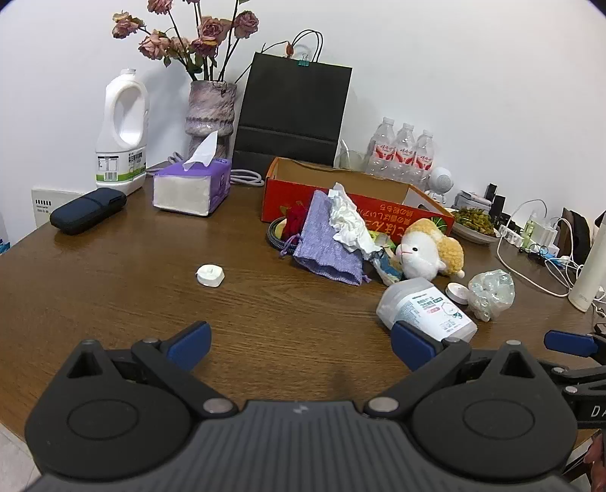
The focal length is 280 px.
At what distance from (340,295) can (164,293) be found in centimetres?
18.4

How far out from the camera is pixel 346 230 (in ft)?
1.16

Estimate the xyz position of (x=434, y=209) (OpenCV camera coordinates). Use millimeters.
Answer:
(265, -89, 519)

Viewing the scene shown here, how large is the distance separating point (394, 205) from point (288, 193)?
16.9cm

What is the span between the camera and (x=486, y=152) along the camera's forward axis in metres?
0.76

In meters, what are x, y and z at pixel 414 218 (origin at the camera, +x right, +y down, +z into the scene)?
(0.189, -0.058, 0.443)

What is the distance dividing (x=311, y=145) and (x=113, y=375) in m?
0.68

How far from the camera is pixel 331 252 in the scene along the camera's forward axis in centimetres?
33.5

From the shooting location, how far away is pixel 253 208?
0.50m

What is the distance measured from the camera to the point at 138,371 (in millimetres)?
78

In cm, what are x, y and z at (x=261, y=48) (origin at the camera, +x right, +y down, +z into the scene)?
(-11.2, -58.0, 64.0)

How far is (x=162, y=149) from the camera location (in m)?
0.77

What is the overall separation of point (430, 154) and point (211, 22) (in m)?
0.68

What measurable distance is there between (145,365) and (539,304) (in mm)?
564

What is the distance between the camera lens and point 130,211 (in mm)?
399

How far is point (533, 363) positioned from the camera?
0.06 meters

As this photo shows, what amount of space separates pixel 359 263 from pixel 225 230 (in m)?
0.19

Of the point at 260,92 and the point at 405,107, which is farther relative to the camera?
the point at 405,107

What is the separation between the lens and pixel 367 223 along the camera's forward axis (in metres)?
0.45

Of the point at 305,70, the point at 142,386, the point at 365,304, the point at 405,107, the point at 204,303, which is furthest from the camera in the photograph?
the point at 405,107

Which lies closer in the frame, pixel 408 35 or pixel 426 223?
pixel 426 223

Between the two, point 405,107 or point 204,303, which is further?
point 405,107

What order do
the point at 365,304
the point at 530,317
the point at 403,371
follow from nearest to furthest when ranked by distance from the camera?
the point at 403,371, the point at 365,304, the point at 530,317
